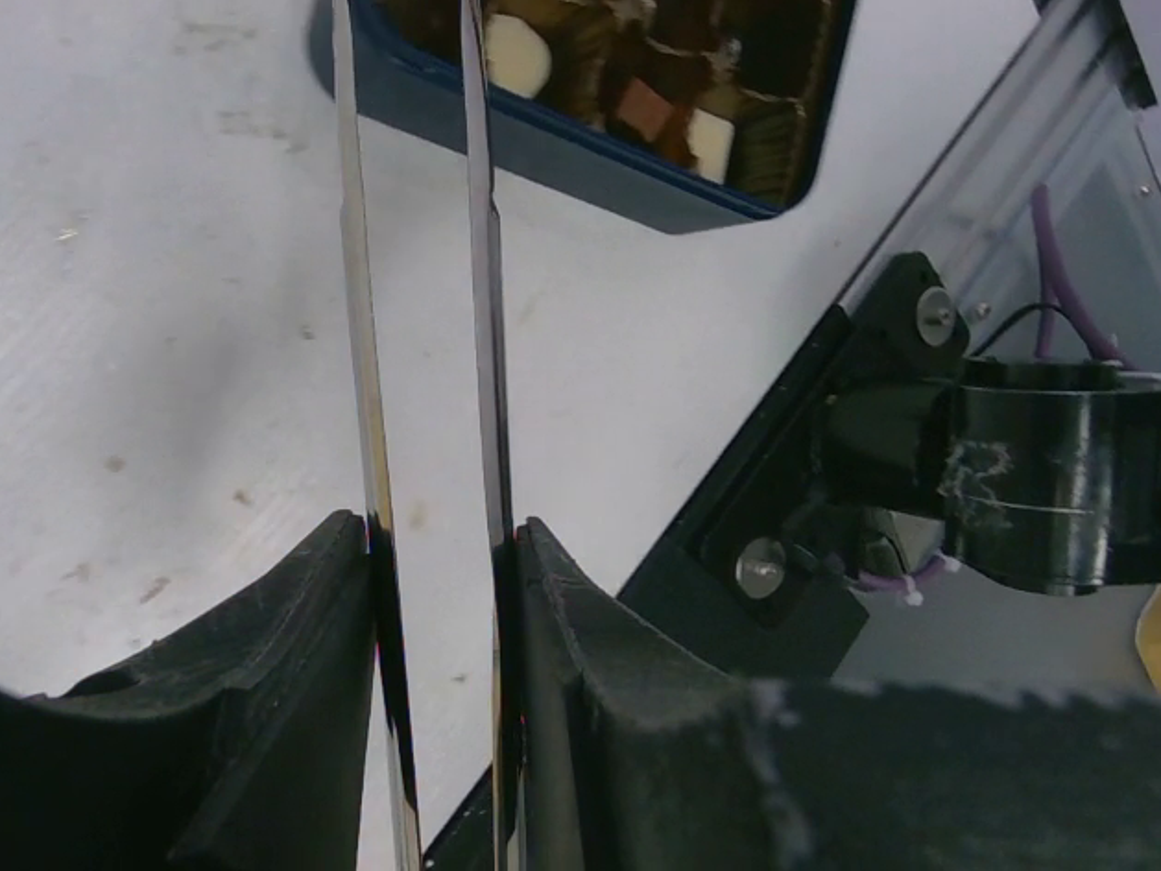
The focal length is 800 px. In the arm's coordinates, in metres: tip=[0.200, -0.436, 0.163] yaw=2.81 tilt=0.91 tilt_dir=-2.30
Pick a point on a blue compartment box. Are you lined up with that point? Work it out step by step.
Blue compartment box: pixel (556, 152)
Going straight down, the gripper lands at: (270, 459)
Offset right in the picture ≈ 0.090 m
Offset up in the picture ≈ 0.107 m
Picture right, in the arm's axes = (cos(yaw), sin(yaw)) = (cos(2.81), sin(2.81)) = (-0.946, 0.326)
Picture up, in the arm's axes = (-sin(yaw), cos(yaw)) = (-0.326, -0.946)
Move = offset right · picture right + offset up · picture up = 0.090 · (-0.946, 0.326) + 0.107 · (-0.326, -0.946) = (-0.120, -0.072) m
Goal = tip + move = (0.200, -0.436) + (-0.120, -0.072) = (0.080, -0.508) m
Distance to move = √((-0.120)² + (-0.072)²) = 0.140 m
Lined up (within 0.02 m)? 0.140 ≥ 0.02, so no
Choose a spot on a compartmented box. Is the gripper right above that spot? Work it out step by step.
Compartmented box: pixel (665, 82)
Going straight down, the gripper lands at: (270, 459)
Offset right in the picture ≈ 0.135 m
Offset up in the picture ≈ 0.137 m
Picture right, in the arm's axes = (cos(yaw), sin(yaw)) = (cos(2.81), sin(2.81)) = (-0.946, 0.326)
Picture up, in the arm's axes = (-sin(yaw), cos(yaw)) = (-0.326, -0.946)
Move = offset right · picture right + offset up · picture up = 0.135 · (-0.946, 0.326) + 0.137 · (-0.326, -0.946) = (-0.172, -0.086) m
Goal = tip + move = (0.200, -0.436) + (-0.172, -0.086) = (0.028, -0.522) m
Distance to move = √((-0.172)² + (-0.086)²) = 0.192 m
Lined up (within 0.02 m)? 0.192 ≥ 0.02, so no
